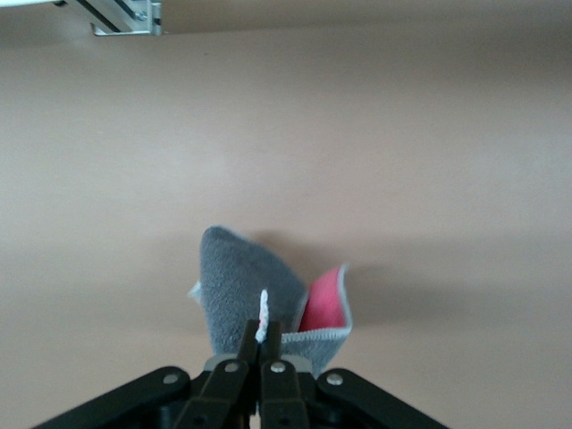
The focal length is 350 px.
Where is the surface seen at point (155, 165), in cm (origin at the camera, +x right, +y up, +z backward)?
(-17.0, 6.4, -44.3)

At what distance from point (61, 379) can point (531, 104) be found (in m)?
0.700

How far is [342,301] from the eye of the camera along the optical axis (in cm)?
24.8

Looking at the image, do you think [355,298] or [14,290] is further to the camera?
[14,290]

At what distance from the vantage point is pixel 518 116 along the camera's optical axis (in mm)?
412

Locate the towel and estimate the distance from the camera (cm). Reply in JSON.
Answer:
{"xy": [242, 281], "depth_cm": 22.8}

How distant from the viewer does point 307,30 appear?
16.63 inches

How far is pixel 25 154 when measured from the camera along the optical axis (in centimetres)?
45.3

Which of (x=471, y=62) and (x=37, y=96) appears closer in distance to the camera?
(x=471, y=62)

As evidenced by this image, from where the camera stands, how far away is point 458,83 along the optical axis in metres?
0.415

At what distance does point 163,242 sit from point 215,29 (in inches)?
10.92

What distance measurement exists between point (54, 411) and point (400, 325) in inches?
18.87

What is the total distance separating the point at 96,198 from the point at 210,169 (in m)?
0.158

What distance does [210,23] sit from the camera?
0.429m

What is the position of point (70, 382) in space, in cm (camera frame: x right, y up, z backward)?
(-29.6, -22.6, -46.5)

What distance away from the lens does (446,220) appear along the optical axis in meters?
0.423

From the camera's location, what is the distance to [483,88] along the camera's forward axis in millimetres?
413
